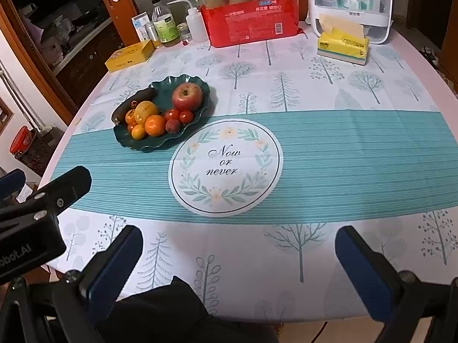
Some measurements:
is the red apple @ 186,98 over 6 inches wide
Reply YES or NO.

NO

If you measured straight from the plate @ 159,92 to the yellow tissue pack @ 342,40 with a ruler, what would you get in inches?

19.5 inches

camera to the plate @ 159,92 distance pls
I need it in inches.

21.8 inches

